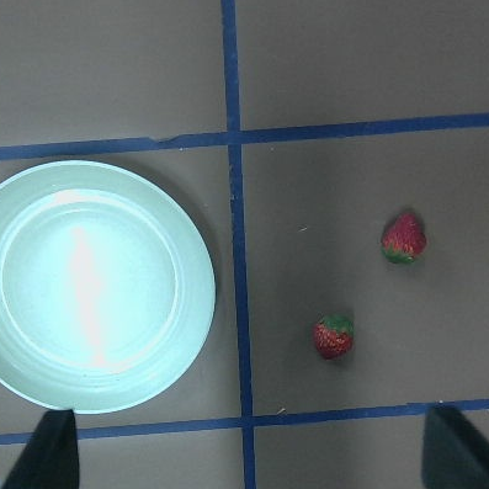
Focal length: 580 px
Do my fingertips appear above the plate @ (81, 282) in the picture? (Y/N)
N.
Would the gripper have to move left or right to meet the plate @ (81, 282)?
The answer is left.
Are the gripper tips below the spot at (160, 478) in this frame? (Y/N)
N.
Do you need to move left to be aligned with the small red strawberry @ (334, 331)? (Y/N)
N
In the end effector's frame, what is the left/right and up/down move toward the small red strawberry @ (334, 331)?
The in-plane displacement from the gripper axis to the small red strawberry @ (334, 331) amounts to 3.2 in to the right and 2.4 in down.
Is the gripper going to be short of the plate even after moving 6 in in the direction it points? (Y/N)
Y
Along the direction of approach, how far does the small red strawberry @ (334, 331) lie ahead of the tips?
The small red strawberry @ (334, 331) is 11.2 in ahead.
